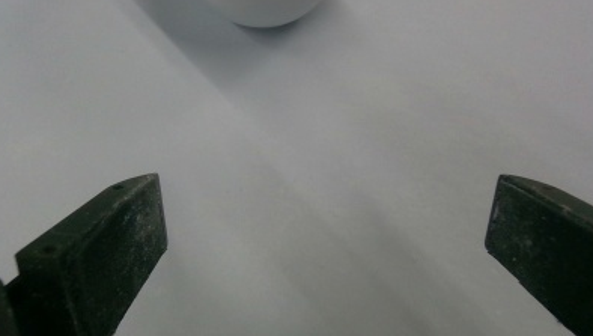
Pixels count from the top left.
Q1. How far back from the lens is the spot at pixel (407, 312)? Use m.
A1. 0.121m

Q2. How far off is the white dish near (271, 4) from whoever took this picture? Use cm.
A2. 13.9cm

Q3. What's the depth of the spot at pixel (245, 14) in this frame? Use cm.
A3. 14.2cm

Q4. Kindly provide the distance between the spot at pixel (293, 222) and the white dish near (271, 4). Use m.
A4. 0.093m

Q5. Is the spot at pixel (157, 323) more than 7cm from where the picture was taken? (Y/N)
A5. Y

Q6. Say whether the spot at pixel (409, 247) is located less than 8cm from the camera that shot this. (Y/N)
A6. N

